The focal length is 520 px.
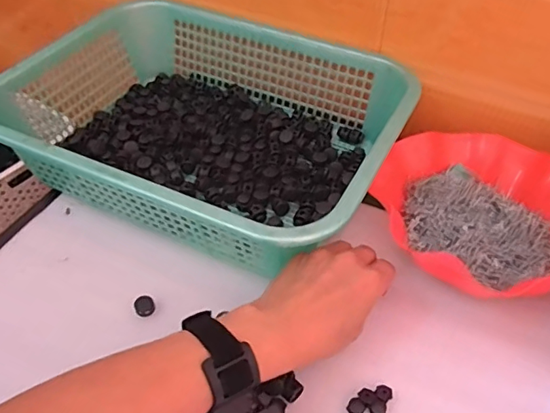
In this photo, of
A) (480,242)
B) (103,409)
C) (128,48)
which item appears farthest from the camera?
(128,48)

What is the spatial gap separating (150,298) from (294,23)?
36.7 centimetres

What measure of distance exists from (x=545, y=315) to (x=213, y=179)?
13.75 inches

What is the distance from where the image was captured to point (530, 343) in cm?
42.6

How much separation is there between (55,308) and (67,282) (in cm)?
2.7

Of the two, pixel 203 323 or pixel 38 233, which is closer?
pixel 203 323

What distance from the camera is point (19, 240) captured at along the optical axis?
1.740 feet

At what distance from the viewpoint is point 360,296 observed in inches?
15.34

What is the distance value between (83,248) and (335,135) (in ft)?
1.017

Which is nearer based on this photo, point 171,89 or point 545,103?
point 545,103

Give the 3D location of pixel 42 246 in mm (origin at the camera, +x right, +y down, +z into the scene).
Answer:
(-227, 39, 520)

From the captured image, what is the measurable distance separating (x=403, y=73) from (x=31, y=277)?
1.386 ft

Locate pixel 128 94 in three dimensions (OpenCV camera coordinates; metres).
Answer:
(-0.187, -0.142, 0.680)

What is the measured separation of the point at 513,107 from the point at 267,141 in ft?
0.897

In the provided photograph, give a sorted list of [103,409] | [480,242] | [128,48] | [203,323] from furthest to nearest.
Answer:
[128,48], [480,242], [203,323], [103,409]

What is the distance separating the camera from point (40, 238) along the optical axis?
527 millimetres

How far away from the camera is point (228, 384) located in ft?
1.105

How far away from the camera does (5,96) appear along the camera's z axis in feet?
1.789

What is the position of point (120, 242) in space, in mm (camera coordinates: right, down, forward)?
(-154, 37, 529)

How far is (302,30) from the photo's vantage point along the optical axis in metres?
0.630

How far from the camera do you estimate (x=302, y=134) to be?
613mm

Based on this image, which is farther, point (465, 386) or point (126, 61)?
point (126, 61)

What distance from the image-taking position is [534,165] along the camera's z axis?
1.775 feet
